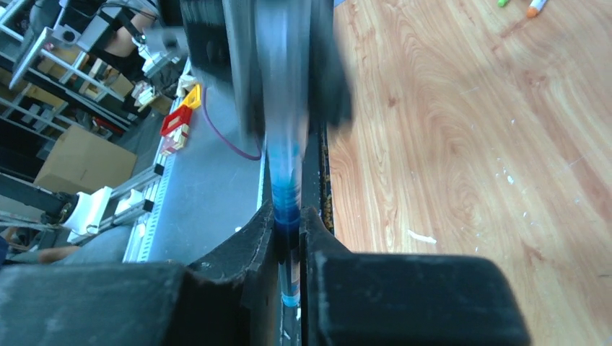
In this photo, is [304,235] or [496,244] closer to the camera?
[304,235]

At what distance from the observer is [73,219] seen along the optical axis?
88.3cm

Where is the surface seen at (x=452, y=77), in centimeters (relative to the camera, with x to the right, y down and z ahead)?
(20.0, -12.5, 41.0)

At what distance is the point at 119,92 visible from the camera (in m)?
3.923

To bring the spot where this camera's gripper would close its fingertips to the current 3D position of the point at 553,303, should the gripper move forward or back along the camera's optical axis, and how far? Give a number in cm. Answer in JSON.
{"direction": "forward", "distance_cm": 10.2}

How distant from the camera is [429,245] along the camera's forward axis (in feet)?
1.092

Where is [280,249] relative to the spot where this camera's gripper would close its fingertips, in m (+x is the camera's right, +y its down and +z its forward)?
(-0.003, 0.012, -0.030)

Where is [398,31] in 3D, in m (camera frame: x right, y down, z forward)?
(0.161, -0.236, 0.520)

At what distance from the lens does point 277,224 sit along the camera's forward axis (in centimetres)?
11.5

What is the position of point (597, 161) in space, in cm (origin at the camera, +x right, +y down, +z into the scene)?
(26.4, -0.9, 27.5)

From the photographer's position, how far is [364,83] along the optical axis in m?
0.511

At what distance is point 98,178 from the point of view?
311.6 cm

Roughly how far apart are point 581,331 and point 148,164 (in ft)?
11.244

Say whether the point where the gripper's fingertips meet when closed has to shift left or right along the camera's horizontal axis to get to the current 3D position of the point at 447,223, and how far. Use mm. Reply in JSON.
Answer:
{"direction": "right", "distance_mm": 161}

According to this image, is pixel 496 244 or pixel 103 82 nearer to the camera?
pixel 496 244

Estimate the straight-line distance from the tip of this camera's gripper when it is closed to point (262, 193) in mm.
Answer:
398

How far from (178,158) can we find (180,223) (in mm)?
222

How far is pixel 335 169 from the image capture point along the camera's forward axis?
1.535 ft

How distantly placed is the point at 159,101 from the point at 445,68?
11.305 feet

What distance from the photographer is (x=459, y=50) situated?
1.390 ft

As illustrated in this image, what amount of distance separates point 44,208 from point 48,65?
3.882 m

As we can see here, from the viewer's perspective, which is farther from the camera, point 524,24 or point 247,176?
point 247,176

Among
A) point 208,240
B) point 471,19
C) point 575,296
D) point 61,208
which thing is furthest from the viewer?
point 61,208

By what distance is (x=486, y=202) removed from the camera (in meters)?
0.316

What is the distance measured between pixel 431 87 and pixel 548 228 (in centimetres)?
22.8

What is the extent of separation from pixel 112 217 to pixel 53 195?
0.234 m

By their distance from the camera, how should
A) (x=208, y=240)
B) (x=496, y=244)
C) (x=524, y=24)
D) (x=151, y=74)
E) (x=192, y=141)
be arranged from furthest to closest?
(x=151, y=74) → (x=192, y=141) → (x=208, y=240) → (x=524, y=24) → (x=496, y=244)
